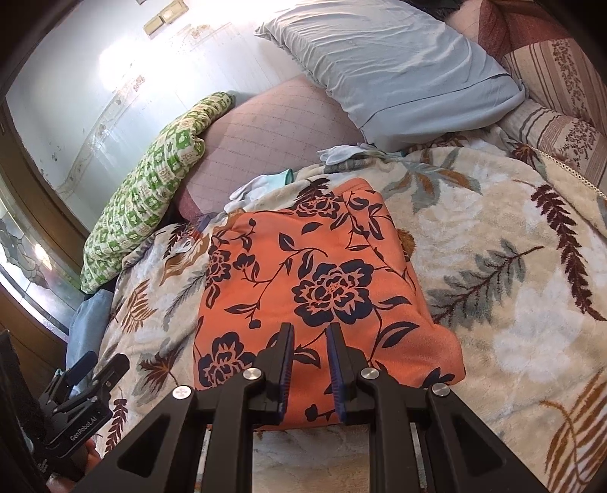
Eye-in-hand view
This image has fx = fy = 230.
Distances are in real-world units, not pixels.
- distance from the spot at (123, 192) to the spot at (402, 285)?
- approximately 704 mm
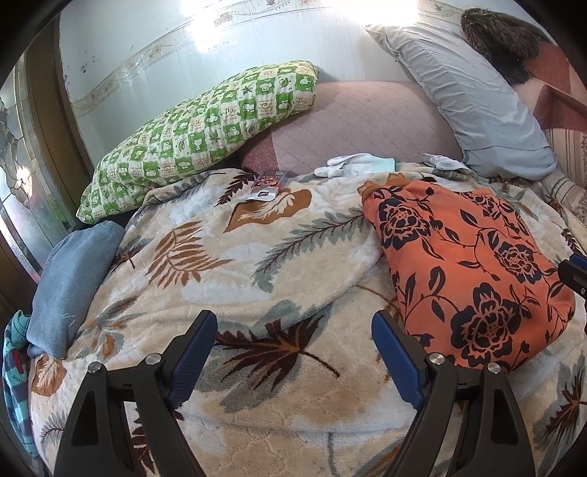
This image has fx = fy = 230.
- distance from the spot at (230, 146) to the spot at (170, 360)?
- approximately 450 mm
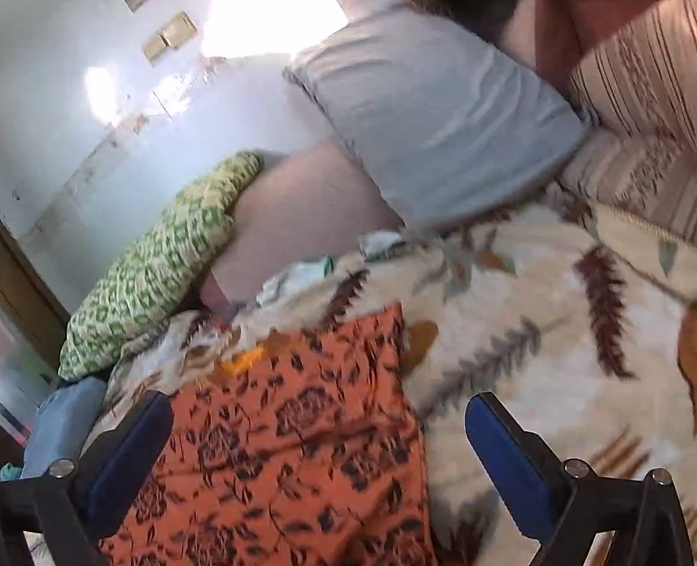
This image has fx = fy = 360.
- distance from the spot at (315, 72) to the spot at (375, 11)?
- approximately 259 mm
